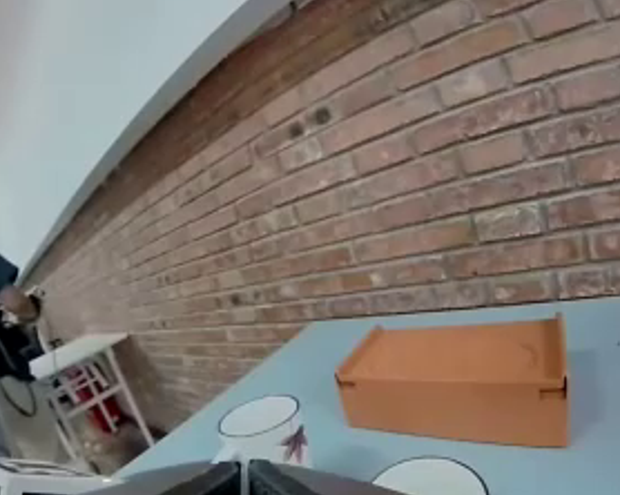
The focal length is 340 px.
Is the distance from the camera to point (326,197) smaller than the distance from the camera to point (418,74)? no
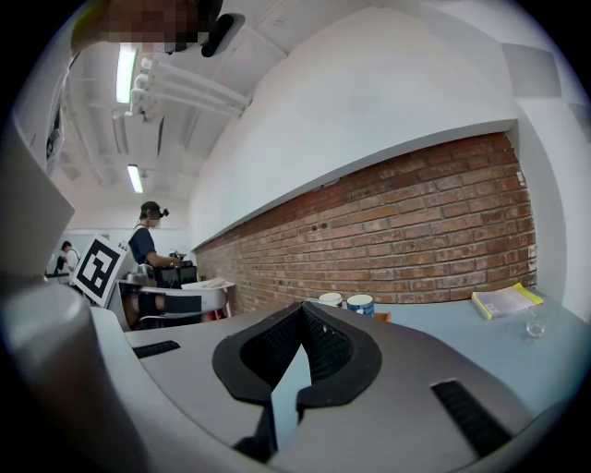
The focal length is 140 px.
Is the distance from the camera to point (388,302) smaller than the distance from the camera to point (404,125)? no
